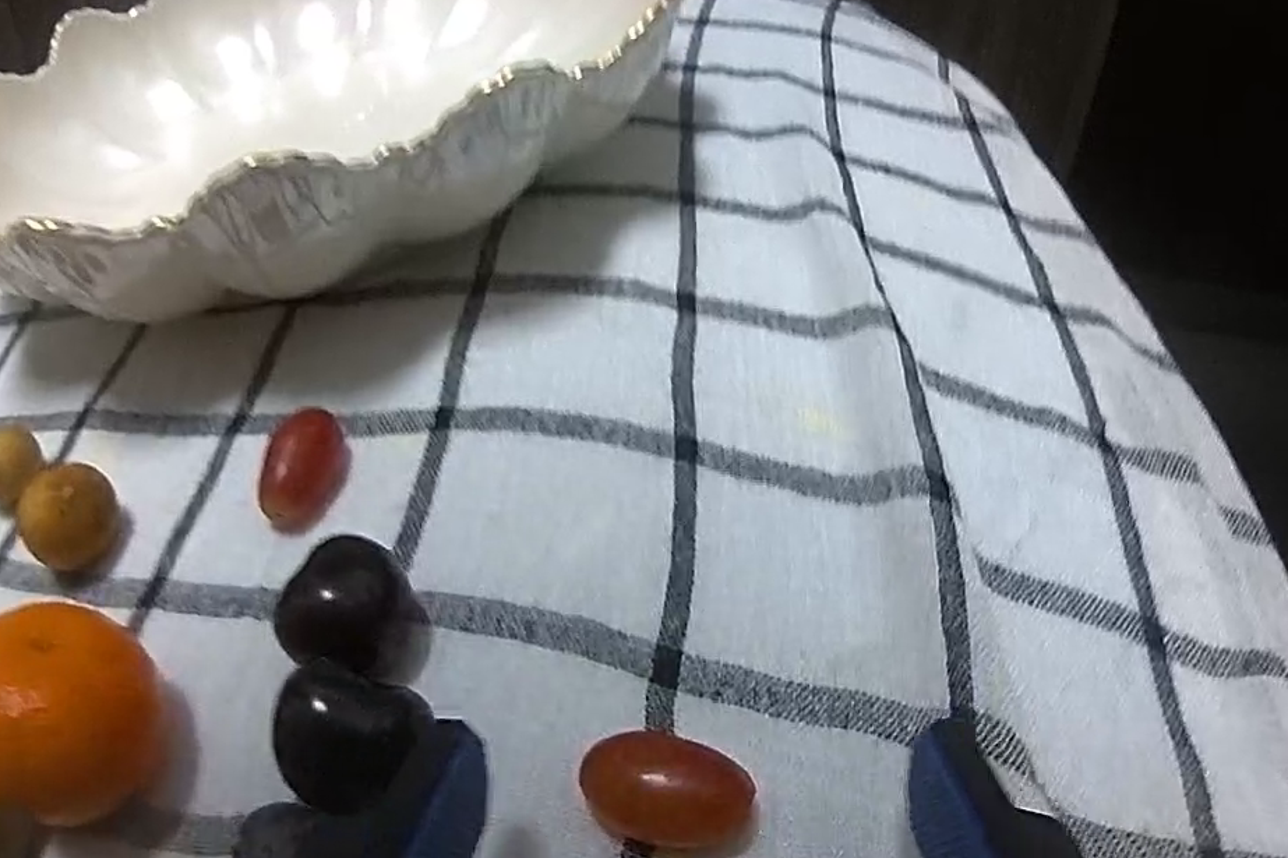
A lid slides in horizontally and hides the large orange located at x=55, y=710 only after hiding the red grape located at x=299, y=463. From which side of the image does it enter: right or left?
right
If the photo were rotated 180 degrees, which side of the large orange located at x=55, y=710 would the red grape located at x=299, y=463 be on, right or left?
left
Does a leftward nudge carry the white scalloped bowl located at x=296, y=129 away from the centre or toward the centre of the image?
away from the centre
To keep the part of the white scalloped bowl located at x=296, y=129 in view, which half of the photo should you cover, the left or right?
right
